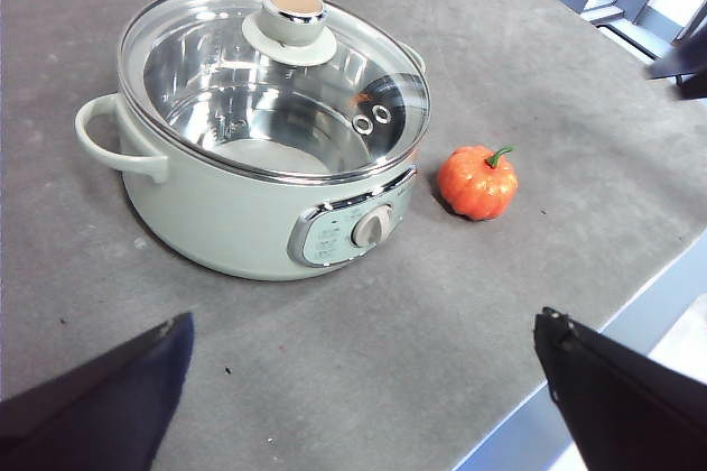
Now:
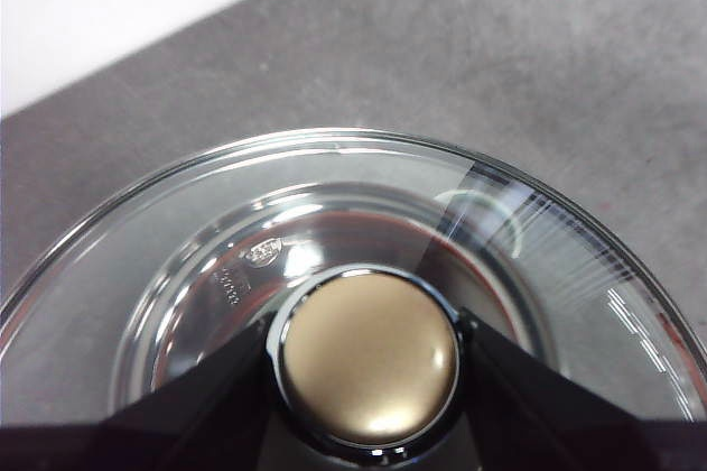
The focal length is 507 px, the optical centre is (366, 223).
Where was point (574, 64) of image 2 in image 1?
[500, 51]
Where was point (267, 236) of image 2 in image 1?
out of view
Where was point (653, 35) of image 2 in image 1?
[563, 52]
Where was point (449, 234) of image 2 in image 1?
out of view
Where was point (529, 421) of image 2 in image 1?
on the gripper
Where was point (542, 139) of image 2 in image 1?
[463, 85]
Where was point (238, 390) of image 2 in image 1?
on the gripper
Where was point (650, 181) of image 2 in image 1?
[533, 129]
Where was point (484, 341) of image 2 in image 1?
on the gripper
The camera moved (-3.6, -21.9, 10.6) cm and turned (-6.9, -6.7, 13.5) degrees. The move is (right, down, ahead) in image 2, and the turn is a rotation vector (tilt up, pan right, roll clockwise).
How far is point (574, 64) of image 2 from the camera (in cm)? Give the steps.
Match in image 1: (500, 51)
Lens distortion: small
Without the rotation = (500, 51) rotated by (6.9, 6.7, -13.5) degrees = (518, -64)
Parallax in y = -64 - 64 = -128 px
Pixels from centre = -64 - 223 = -287 px
Depth = (focal length · move down - pixels from centre · move ahead) / parallax = (507 · (-21.9) - (-287) · 10.6) / (-128) = (-11103.3 - (-3042.2)) / (-128) = -8061.1 / (-128) = 63.0 cm
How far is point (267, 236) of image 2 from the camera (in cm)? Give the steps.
Match in image 1: out of view, so can't triangulate
Estimated depth ≈ 19.5 cm
